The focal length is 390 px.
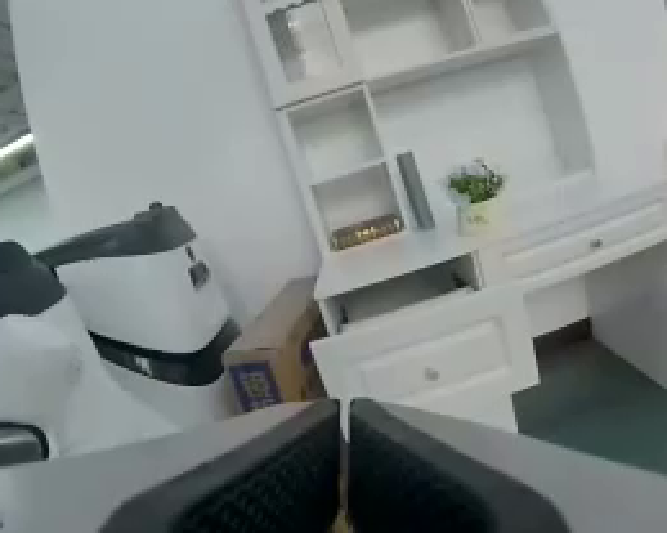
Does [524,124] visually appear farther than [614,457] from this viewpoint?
Yes

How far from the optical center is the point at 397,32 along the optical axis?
128.8 cm

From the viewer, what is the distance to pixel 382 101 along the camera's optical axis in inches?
53.62

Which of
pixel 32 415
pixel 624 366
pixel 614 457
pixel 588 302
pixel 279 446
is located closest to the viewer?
pixel 279 446

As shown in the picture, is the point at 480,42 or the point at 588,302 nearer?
the point at 480,42

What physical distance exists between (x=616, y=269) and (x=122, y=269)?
1.579m

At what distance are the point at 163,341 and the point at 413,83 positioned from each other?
47.56 inches

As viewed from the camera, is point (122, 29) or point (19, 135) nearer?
point (122, 29)

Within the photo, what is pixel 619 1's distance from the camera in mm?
1189

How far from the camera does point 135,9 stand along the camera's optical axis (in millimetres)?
1312

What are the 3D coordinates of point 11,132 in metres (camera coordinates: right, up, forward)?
(-2.672, 1.024, 2.578)

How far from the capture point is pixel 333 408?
0.113 m

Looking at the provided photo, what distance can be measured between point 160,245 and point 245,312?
1.939 ft

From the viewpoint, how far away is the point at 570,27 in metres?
1.238

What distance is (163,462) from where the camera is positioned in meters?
0.071

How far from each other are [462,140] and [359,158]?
0.403 m

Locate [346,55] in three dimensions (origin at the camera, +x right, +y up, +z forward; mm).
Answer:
(36, 647, 1085)

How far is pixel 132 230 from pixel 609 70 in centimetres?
185.4

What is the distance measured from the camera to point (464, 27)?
1101 mm

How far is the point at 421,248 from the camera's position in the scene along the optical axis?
1003mm

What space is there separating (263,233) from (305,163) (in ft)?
1.209

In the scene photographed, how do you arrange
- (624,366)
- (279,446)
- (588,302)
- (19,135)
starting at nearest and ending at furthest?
(279,446) → (624,366) → (588,302) → (19,135)

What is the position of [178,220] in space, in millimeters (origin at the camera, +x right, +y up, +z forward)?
(-488, 139, 1177)
